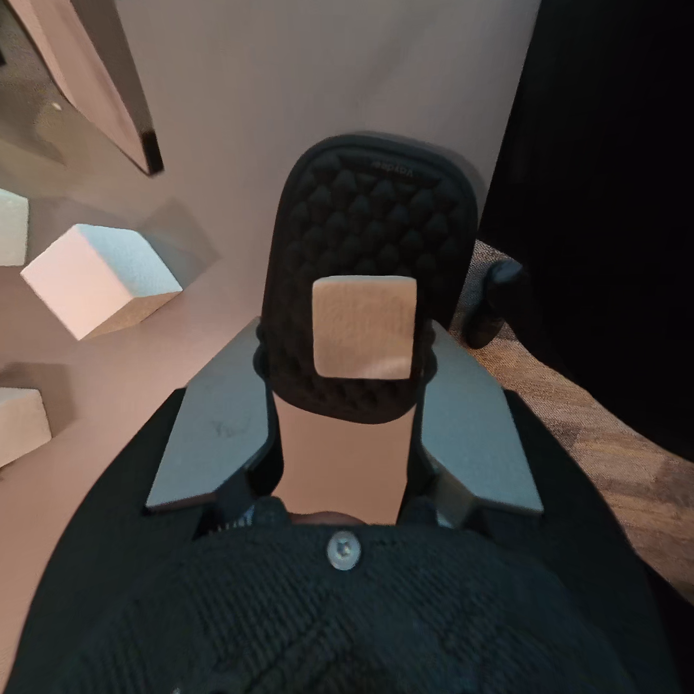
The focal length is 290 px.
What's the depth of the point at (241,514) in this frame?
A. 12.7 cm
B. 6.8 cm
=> B
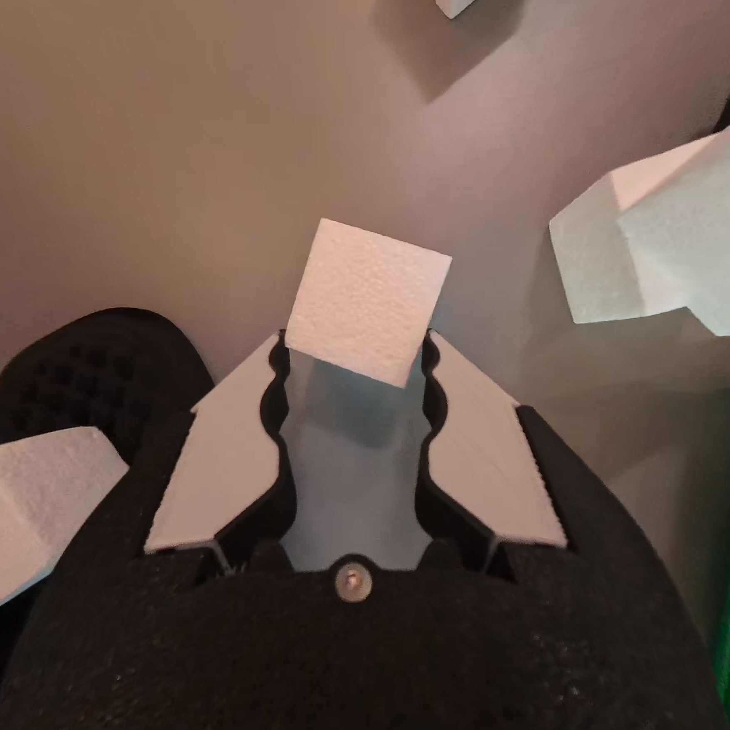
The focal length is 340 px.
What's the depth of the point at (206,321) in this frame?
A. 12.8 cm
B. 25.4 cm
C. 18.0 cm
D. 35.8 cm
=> C
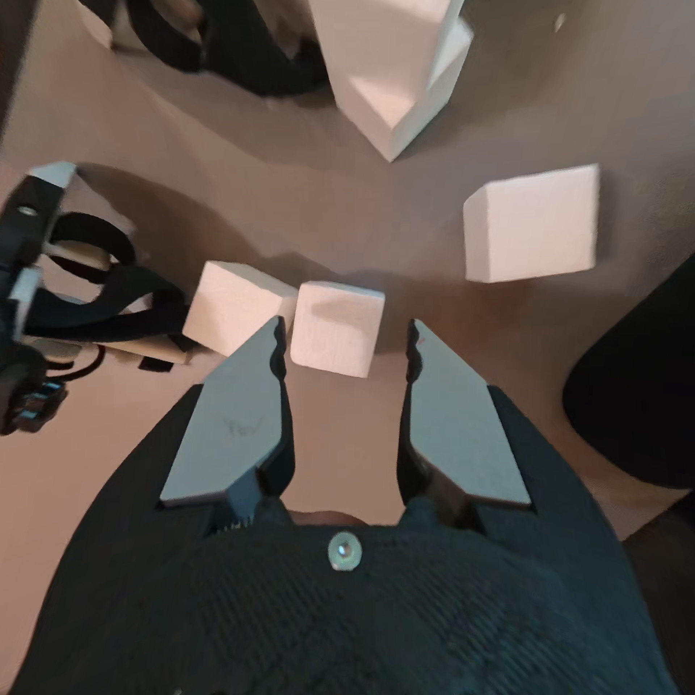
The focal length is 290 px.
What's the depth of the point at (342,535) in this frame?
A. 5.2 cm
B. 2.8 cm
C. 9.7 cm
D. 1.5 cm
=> A
